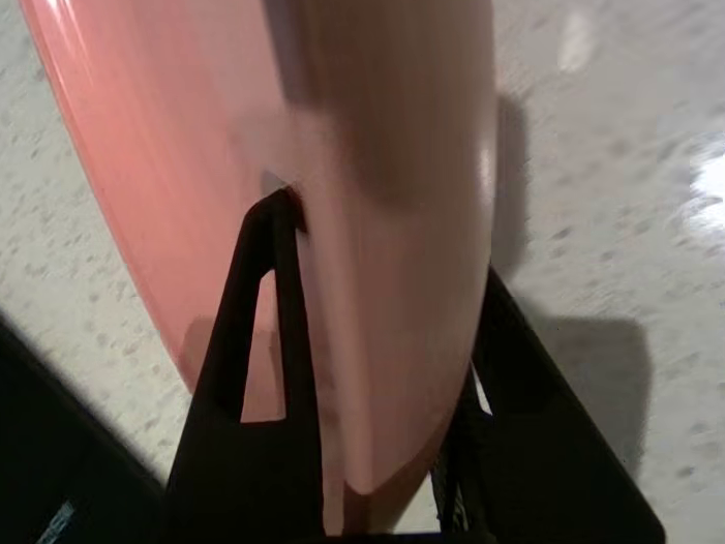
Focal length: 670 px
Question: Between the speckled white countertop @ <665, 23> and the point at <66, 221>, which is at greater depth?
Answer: point at <66, 221>

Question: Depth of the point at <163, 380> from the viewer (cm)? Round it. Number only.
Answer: 23

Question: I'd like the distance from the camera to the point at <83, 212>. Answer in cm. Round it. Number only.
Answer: 23

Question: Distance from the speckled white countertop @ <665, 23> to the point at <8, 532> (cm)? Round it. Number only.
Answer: 27

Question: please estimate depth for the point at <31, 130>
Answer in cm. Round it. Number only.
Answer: 24

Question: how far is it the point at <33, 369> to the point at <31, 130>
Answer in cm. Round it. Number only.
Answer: 9

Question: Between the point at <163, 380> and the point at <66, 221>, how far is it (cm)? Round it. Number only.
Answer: 7

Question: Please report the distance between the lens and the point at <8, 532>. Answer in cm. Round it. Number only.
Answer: 25

